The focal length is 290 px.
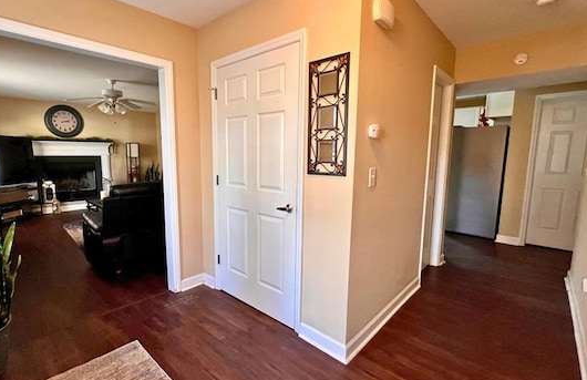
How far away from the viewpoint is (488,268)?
341 cm

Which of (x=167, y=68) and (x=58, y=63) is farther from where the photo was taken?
(x=58, y=63)

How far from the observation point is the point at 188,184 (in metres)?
2.58

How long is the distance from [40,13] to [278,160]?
178 centimetres

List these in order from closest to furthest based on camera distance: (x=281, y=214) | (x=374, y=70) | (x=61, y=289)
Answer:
(x=374, y=70)
(x=281, y=214)
(x=61, y=289)

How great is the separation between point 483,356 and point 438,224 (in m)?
1.64

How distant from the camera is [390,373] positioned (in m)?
1.73

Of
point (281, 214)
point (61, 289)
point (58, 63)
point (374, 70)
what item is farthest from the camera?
point (58, 63)

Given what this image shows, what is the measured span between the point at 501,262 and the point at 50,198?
7.88 metres

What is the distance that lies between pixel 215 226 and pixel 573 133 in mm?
4574

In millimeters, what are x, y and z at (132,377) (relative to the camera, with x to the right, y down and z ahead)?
(-930, 1073, 1556)

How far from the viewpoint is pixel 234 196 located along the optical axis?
7.90ft

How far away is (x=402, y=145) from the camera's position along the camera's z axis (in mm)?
2223

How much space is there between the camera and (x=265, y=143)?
211 cm

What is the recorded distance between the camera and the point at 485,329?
2.22 metres

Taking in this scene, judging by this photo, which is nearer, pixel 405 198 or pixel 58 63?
pixel 405 198

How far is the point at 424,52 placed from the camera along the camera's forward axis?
2.40 metres

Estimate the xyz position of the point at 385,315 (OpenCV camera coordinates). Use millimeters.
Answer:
(700, 968, 2273)

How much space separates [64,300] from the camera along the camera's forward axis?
231 centimetres

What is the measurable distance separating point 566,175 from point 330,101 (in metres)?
4.02

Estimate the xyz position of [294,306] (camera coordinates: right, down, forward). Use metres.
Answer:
(-0.01, 0.84, 2.07)

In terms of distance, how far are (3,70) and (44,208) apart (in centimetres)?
322
